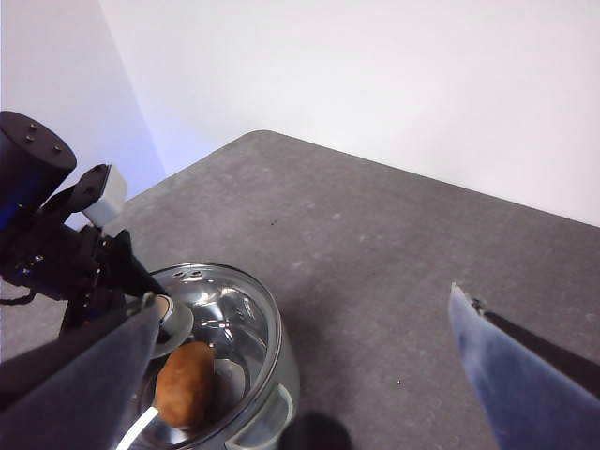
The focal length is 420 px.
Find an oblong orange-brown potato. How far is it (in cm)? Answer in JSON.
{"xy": [183, 384], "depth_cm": 44.2}
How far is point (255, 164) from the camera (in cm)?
98.8
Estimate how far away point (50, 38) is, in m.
1.245
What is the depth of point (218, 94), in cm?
118.6
